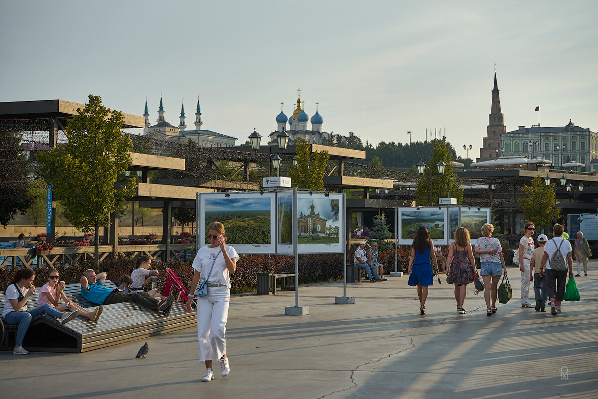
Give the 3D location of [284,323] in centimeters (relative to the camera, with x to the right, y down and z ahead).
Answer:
(-27, 232, 1177)

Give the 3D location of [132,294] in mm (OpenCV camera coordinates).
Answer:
(-2946, 1678, 11125)

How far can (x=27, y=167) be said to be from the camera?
3762 cm

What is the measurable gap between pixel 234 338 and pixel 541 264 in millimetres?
6671

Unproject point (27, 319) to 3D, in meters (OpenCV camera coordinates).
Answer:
(-3.88, 1.71, 9.00)

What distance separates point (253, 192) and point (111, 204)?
8.60 meters

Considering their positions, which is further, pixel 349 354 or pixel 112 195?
pixel 112 195

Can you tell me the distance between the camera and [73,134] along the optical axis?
21.3 metres

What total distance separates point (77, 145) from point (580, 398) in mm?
18368

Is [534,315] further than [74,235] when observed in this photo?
No

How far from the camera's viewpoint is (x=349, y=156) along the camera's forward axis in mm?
42031

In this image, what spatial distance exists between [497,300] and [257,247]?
6.15 meters

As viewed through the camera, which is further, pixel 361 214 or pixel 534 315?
pixel 361 214

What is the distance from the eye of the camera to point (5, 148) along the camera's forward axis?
31.1 m

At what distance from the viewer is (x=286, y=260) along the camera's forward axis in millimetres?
20578

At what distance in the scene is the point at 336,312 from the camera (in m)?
13.3

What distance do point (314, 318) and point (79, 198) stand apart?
1188 centimetres

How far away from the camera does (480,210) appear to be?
25312 millimetres

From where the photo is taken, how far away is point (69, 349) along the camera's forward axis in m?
9.13

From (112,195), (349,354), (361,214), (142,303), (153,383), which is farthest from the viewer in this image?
(361,214)

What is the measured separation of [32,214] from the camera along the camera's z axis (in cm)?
5706

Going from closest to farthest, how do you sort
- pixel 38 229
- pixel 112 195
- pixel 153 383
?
1. pixel 153 383
2. pixel 112 195
3. pixel 38 229

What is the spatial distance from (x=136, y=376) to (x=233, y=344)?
2338mm
